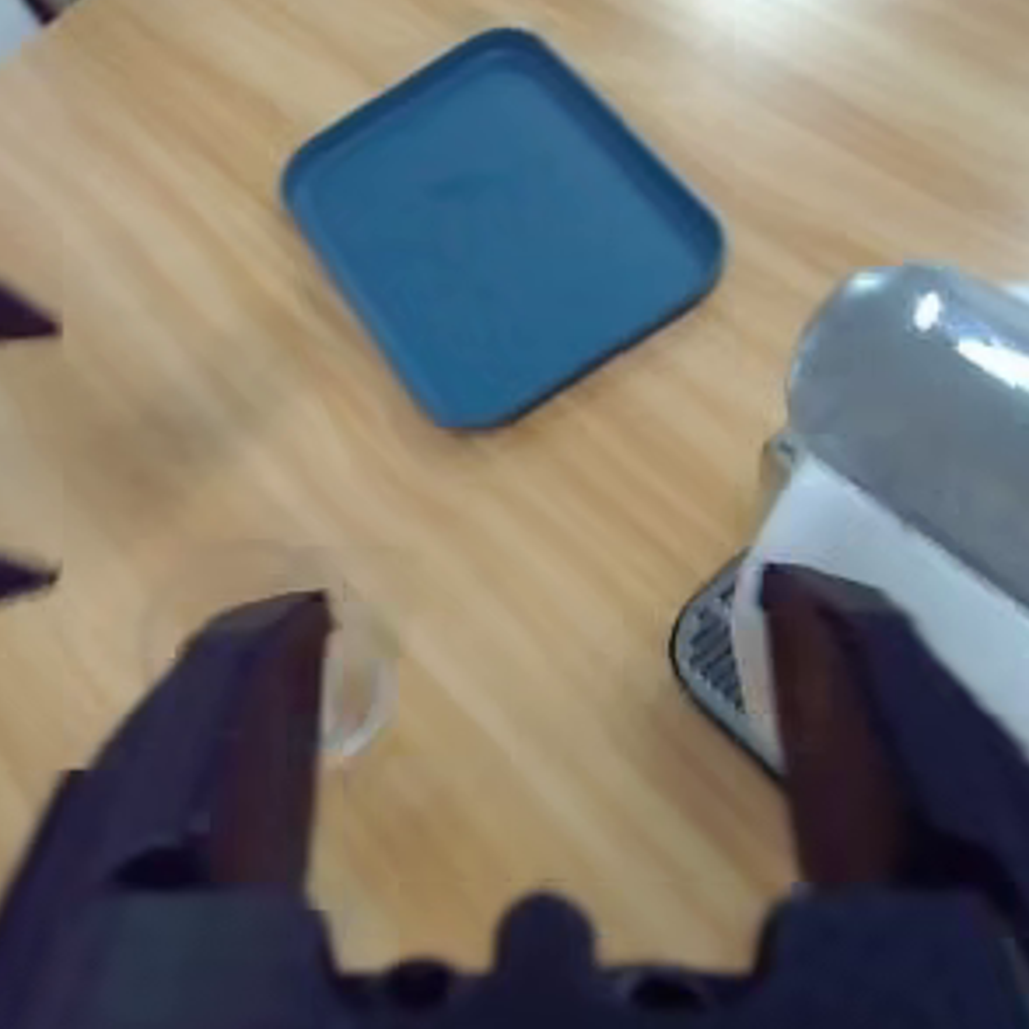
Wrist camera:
Give your best guess for how wide the blue tray near <505, 236> is. (in inches) A rough figure will do. Spell it out. seven inches
